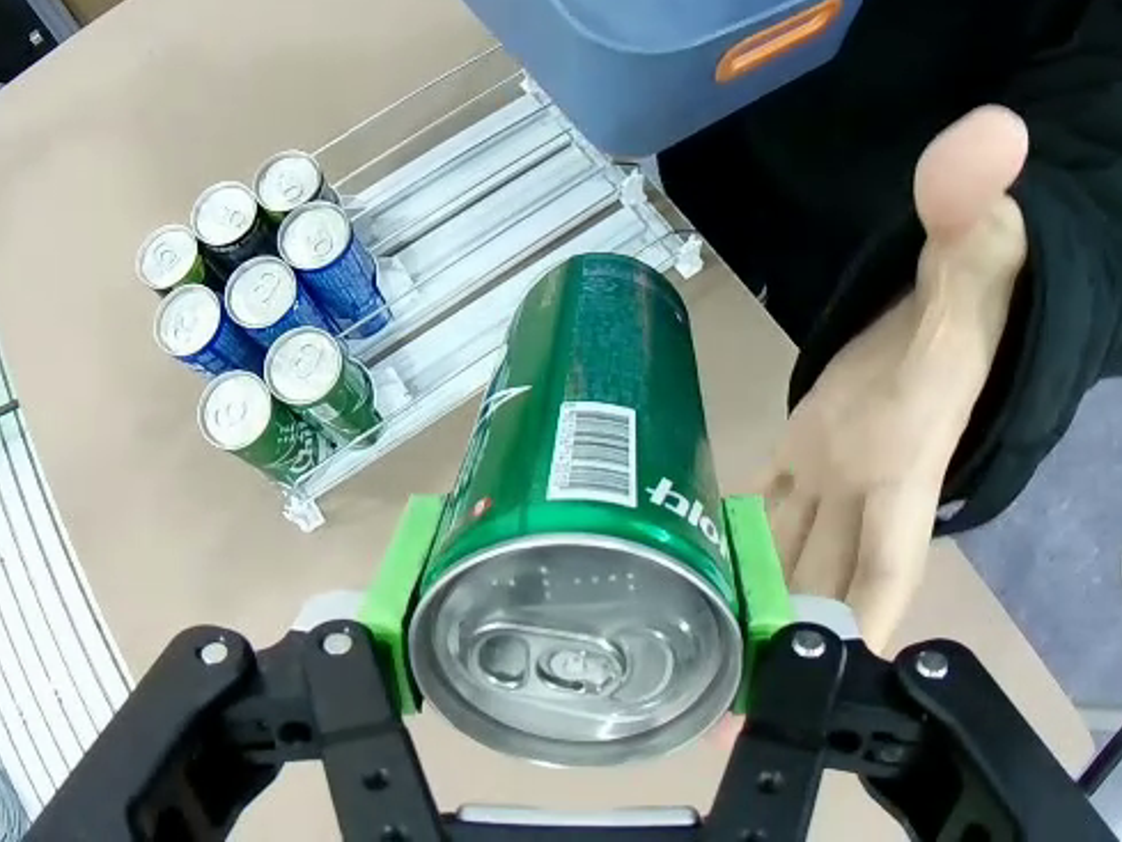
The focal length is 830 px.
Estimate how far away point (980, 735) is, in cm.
8.2
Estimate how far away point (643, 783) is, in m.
0.52
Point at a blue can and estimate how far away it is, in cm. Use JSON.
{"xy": [322, 246], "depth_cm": 53.5}
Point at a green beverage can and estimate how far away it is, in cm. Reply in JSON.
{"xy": [572, 636], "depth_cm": 10.6}
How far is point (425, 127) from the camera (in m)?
0.73
